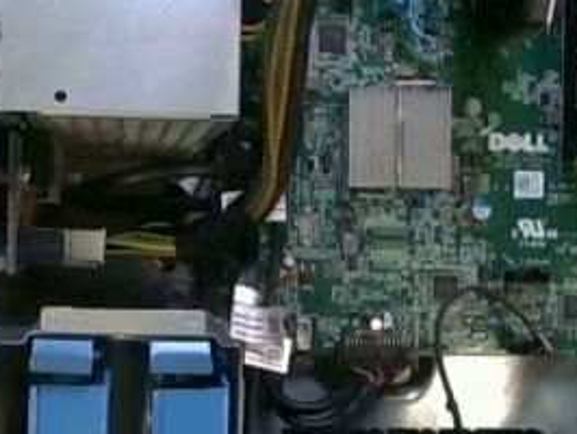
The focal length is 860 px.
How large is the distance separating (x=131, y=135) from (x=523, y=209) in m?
0.21

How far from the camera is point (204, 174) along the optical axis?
0.939 feet

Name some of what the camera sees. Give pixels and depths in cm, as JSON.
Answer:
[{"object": "disk", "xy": [100, 409], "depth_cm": 22.5}]

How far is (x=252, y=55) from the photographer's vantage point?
0.34 metres

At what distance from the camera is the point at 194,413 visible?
228mm

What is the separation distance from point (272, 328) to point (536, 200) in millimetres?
151

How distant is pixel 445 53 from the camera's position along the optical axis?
38.9 cm

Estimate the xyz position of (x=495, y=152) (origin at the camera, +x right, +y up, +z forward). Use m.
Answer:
(0.088, 0.028, 0.393)

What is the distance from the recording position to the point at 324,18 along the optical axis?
1.242 ft

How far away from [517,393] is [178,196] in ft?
0.62

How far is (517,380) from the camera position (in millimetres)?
410

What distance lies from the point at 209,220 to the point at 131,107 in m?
0.09

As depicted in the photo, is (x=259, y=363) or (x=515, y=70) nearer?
(x=259, y=363)

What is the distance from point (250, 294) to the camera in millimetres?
314

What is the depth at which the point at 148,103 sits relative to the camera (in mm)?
218

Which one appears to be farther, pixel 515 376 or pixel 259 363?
pixel 515 376

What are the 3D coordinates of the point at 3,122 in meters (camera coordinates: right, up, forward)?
(-0.079, 0.026, 0.229)
